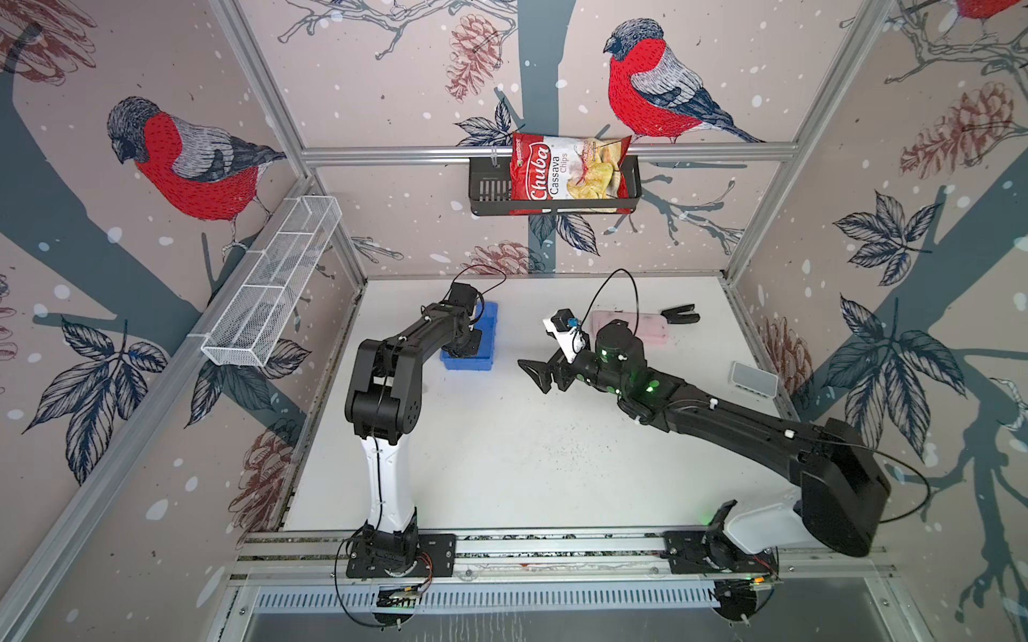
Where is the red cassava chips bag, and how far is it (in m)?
(546, 166), 0.886 m
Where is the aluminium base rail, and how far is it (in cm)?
(258, 556), 76.2 cm
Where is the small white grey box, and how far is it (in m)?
(749, 377), 0.982 m
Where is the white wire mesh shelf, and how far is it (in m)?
(275, 272), 0.814 m
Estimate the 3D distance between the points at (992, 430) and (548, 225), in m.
0.94
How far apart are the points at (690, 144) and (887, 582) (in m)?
0.98
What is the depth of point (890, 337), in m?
0.72
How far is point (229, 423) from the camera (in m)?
0.73
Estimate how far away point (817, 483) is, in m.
0.41
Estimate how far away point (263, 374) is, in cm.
84.2
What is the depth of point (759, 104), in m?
0.89
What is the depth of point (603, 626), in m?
0.68
